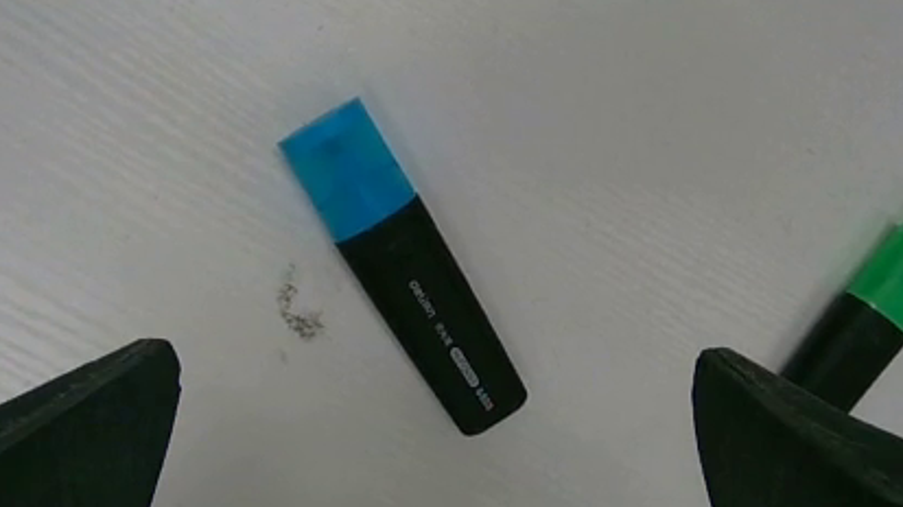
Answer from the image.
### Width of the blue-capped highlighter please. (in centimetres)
2.6 cm

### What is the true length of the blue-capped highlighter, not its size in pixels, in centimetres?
10.3 cm

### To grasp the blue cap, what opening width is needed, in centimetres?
2.5 cm

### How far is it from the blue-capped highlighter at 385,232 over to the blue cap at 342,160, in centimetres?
2.3 cm

